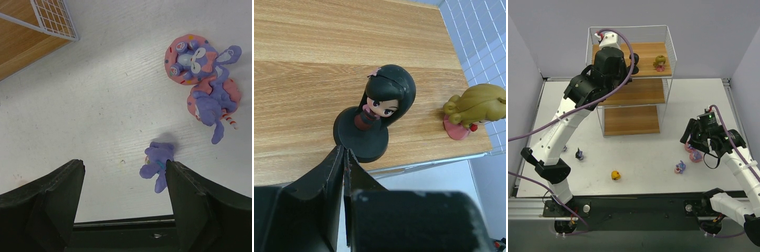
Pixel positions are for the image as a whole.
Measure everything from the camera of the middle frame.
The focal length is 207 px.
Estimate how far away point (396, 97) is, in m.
0.117
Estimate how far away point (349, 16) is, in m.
0.205
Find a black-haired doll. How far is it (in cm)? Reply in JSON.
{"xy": [386, 97], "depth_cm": 11.8}
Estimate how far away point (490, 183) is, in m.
0.701
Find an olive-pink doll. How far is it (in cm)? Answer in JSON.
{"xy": [477, 107], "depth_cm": 15.9}
